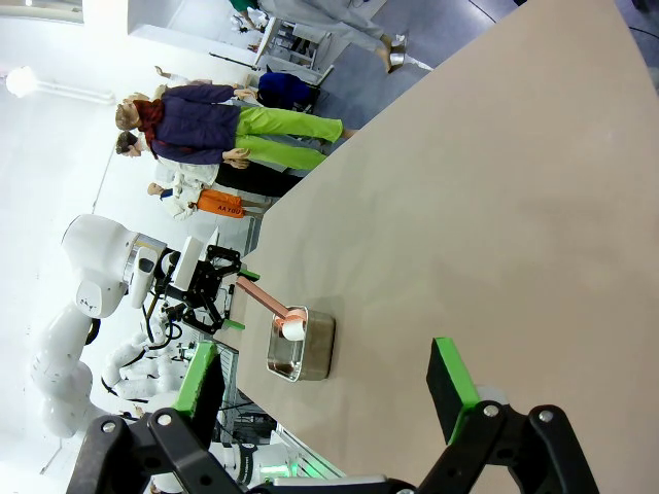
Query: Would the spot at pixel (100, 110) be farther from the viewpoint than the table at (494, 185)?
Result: Yes.
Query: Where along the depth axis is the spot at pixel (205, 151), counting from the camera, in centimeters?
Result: 218.6 centimeters.
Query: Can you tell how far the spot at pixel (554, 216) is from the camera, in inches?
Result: 11.3 inches.
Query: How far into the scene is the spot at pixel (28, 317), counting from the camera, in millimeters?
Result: 3534 millimeters.
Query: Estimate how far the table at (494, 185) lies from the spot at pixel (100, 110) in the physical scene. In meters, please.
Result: 5.505 meters.
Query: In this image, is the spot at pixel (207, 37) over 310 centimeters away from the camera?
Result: Yes.
